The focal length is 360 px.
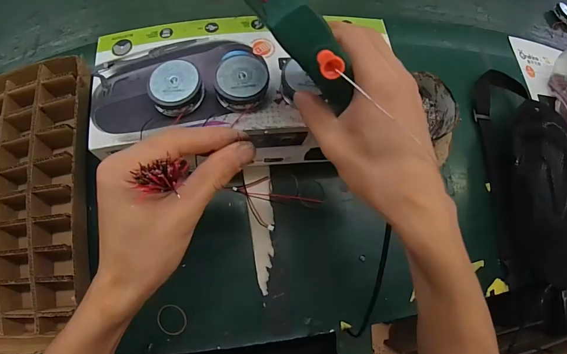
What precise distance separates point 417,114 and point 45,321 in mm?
387

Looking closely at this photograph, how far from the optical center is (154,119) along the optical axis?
289mm

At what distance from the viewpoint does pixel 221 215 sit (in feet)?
1.265

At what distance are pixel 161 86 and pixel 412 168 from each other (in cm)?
20.0

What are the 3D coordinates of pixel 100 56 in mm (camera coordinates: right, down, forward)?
(-172, -125, 306)

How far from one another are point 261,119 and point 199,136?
92 millimetres

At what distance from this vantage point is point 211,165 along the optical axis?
22.7cm

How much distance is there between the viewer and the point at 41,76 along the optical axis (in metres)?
0.354

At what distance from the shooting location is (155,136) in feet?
0.716

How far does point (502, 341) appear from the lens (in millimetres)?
653

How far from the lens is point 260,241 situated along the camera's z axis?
38.1 cm

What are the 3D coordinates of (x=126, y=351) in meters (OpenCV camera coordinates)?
(-0.170, 0.183, 0.327)

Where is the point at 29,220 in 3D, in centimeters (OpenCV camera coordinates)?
(-26.8, 3.4, 31.1)

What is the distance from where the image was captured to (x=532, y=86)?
0.492m

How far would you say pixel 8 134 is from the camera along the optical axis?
1.136 feet
